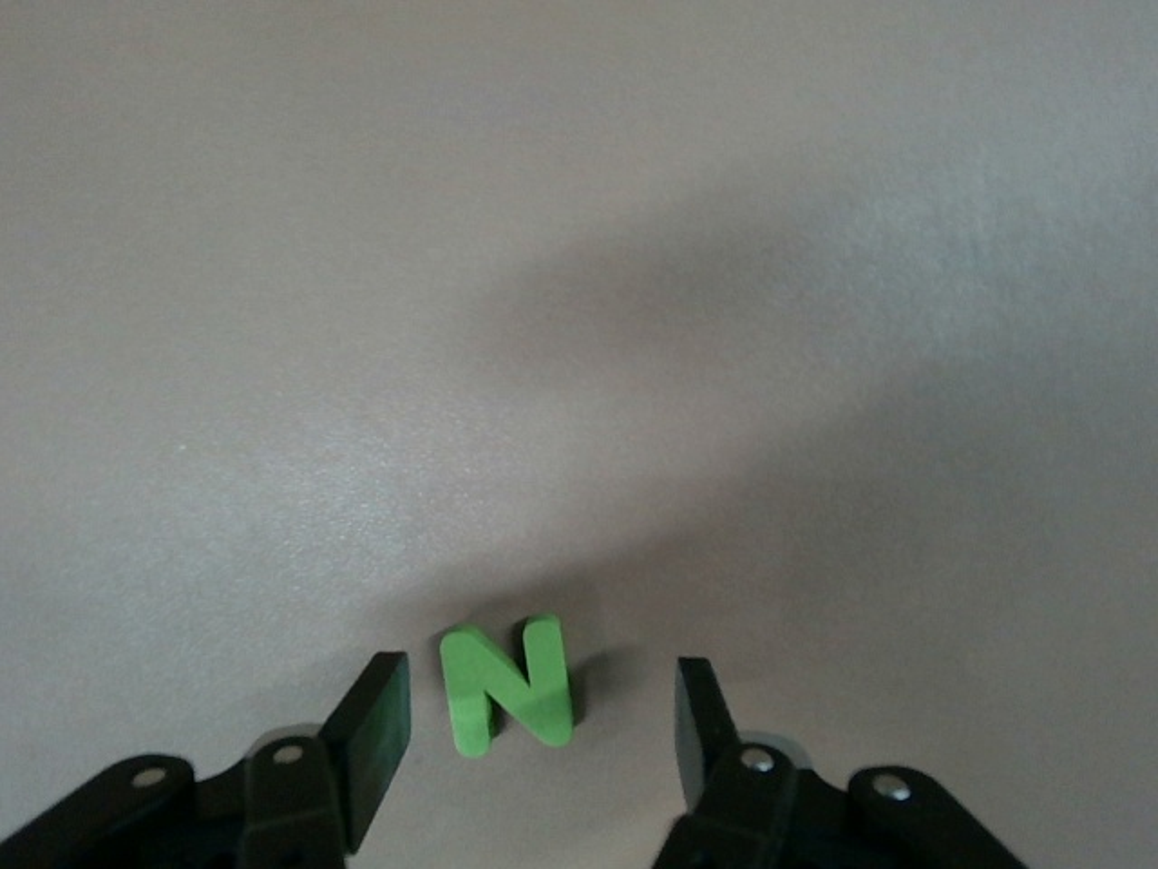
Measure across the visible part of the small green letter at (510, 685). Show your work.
Physical size ≈ 3.0 cm
Edges: (447, 693), (567, 678)
Size in pixels = √((567 − 447)² + (693 − 678)²) = 121 px
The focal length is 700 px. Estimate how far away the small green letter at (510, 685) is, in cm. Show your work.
Distance = focal length × physical size ÷ size in pixels = 700 × 3.0 ÷ 121 = 17.4 cm
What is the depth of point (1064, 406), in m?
0.174
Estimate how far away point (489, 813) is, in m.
0.180
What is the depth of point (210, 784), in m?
0.112
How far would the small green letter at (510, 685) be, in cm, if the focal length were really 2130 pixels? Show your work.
Distance = focal length × physical size ÷ size in pixels = 2130 × 3.0 ÷ 121 = 52.8 cm
